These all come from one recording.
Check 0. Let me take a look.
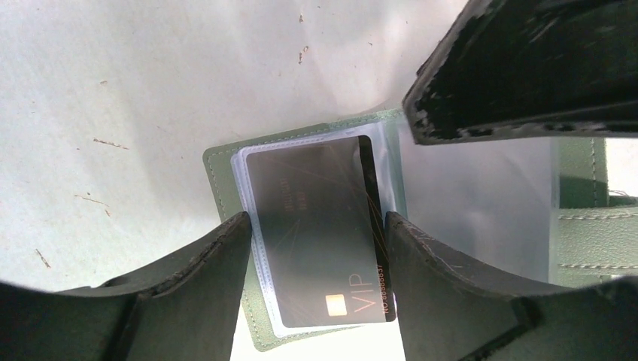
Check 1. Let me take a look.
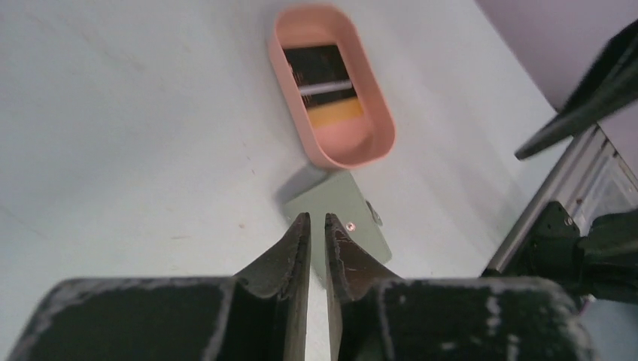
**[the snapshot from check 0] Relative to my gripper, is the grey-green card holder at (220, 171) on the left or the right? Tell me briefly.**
The grey-green card holder at (220, 171)? left.

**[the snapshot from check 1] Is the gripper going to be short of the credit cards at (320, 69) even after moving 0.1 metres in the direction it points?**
Yes

